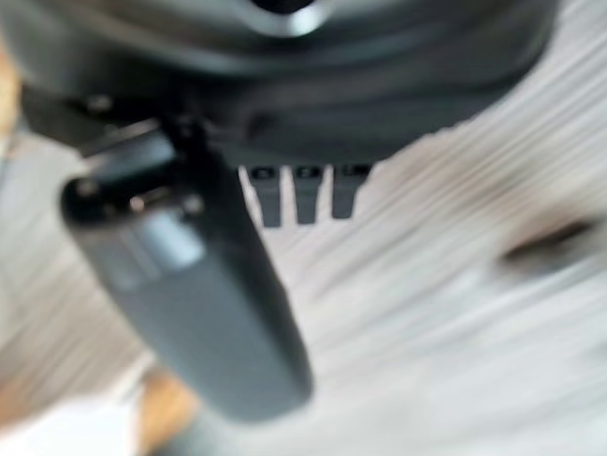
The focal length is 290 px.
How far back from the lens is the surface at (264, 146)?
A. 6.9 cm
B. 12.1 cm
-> A
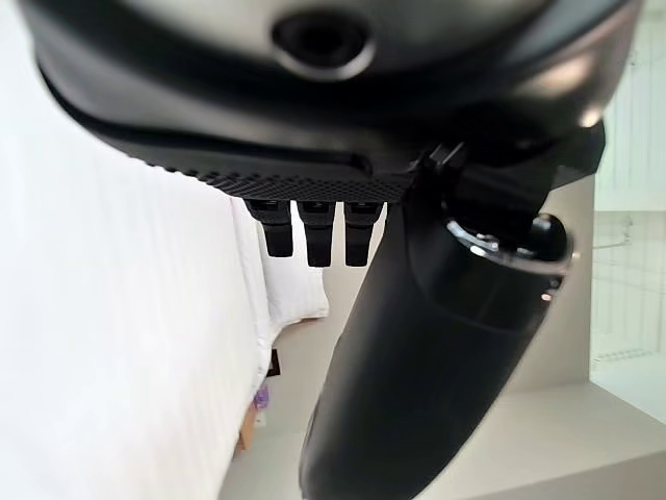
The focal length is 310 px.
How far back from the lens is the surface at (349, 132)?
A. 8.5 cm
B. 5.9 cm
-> B
